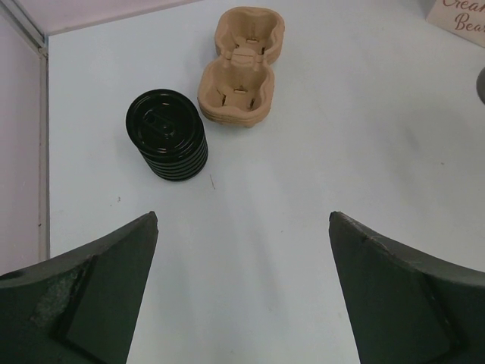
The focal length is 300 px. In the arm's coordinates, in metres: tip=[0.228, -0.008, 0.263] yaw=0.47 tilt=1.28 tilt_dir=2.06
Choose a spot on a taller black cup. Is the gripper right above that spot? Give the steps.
Taller black cup: pixel (164, 123)
Where the gripper would land: (256, 273)
Gap right in the picture ≈ -0.114 m
Gap up in the picture ≈ 0.178 m
Picture right, in the arm's axes = (cos(yaw), sin(yaw)) = (cos(0.47), sin(0.47)) = (0.892, 0.453)
Picture up, in the arm's axes = (-sin(yaw), cos(yaw)) = (-0.453, 0.892)
Move = gap right × picture right + gap up × picture up = -0.114 × (0.892, 0.453) + 0.178 × (-0.453, 0.892) = (-0.182, 0.107) m
Goal = tip + move = (0.228, -0.008) + (-0.182, 0.107) = (0.046, 0.099) m
Distance to move = √((-0.182)² + 0.107²) = 0.211 m
Lined up (within 0.02 m)? 0.211 ≥ 0.02, so no
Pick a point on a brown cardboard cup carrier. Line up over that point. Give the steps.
Brown cardboard cup carrier: pixel (236, 87)
Where the gripper would land: (256, 273)
Gap right in the picture ≈ -0.026 m
Gap up in the picture ≈ 0.279 m
Picture right, in the arm's axes = (cos(yaw), sin(yaw)) = (cos(0.47), sin(0.47)) = (0.892, 0.453)
Picture up, in the arm's axes = (-sin(yaw), cos(yaw)) = (-0.453, 0.892)
Move = gap right × picture right + gap up × picture up = -0.026 × (0.892, 0.453) + 0.279 × (-0.453, 0.892) = (-0.150, 0.237) m
Goal = tip + move = (0.228, -0.008) + (-0.150, 0.237) = (0.078, 0.229) m
Distance to move = √((-0.150)² + 0.237²) = 0.280 m
Lined up before the move (within 0.02 m)? 0.280 ≥ 0.02, so no
